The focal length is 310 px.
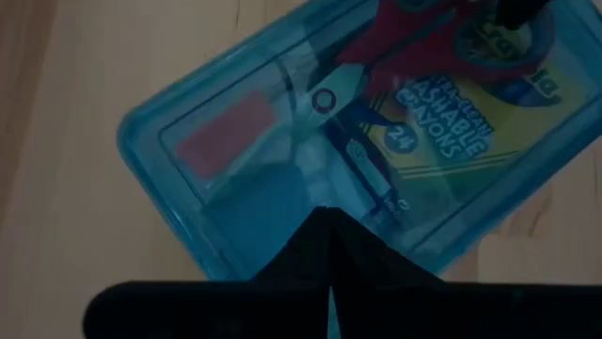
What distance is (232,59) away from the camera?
14.2cm

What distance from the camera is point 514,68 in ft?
0.471

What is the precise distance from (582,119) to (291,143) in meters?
0.135

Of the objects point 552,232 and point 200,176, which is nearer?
point 200,176

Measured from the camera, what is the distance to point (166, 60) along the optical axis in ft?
0.548

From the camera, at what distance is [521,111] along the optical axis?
0.460 feet

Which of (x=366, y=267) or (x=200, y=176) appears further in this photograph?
(x=200, y=176)

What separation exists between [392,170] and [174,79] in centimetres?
12.5

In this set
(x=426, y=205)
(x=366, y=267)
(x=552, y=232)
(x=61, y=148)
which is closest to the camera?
(x=366, y=267)

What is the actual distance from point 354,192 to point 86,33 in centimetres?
16.7

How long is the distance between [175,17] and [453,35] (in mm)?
149

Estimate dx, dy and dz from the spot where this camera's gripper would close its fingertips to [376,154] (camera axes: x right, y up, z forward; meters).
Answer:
(0.023, 0.027, 0.029)

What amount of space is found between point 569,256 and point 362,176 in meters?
0.145

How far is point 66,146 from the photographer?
156 mm

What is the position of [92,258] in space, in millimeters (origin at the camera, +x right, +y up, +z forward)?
(-105, -43, 151)

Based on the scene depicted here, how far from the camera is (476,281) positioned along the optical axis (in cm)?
17.0

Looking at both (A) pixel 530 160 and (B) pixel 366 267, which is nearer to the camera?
(B) pixel 366 267

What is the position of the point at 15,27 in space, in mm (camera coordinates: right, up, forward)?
(-153, 77, 161)

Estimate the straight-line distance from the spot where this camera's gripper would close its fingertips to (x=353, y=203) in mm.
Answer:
30

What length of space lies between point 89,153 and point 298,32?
123 mm

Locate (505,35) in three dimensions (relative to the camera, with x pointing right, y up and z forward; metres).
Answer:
(0.098, 0.067, 0.146)

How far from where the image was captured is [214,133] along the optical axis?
0.459 ft

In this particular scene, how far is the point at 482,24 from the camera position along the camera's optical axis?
0.148 metres

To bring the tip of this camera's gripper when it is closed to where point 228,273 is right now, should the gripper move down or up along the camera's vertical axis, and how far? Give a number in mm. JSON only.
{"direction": "down", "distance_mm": 26}

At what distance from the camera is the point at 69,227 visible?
0.496ft

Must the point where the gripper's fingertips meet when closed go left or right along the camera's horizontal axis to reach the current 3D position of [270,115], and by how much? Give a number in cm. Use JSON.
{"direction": "left", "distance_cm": 2.5}

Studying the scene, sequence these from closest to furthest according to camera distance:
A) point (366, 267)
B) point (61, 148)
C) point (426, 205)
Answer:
point (366, 267) → point (426, 205) → point (61, 148)
